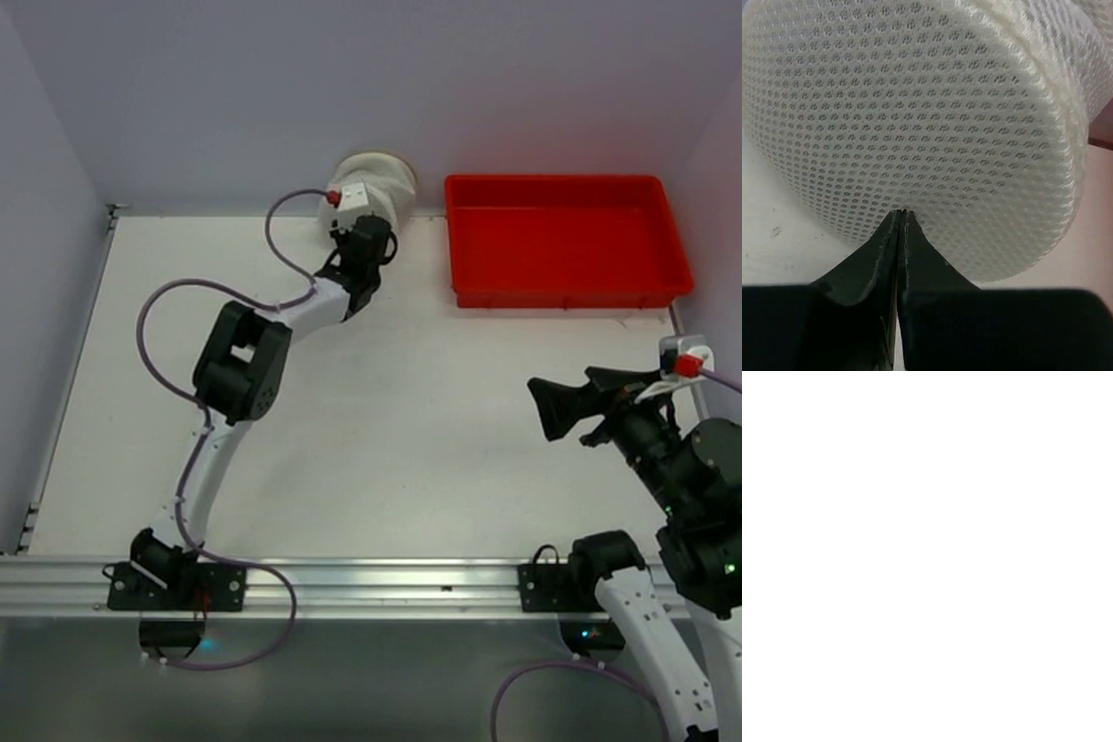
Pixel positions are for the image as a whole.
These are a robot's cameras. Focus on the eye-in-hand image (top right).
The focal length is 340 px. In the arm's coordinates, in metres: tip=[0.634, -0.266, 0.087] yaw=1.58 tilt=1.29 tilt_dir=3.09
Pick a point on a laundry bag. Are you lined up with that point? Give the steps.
Laundry bag: pixel (920, 107)
Spot straight below the gripper: (907, 218)
Error right in the picture ≈ -0.004 m
Error up in the picture ≈ 0.025 m
Picture right, in the arm's axes = (cos(yaw), sin(yaw)) = (cos(1.58), sin(1.58)) = (-0.009, 1.000)
Picture up, in the arm's axes = (-sin(yaw), cos(yaw)) = (-1.000, -0.009)
Move = error right · picture right + error up · picture up = -0.004 · (-0.009, 1.000) + 0.025 · (-1.000, -0.009) = (-0.025, -0.004) m
Goal = tip + move = (0.634, -0.266) + (-0.025, -0.004) = (0.609, -0.270) m
Distance to move = √((-0.025)² + (-0.004)²) = 0.025 m
Lined up (within 0.02 m)? 0.025 ≥ 0.02, so no
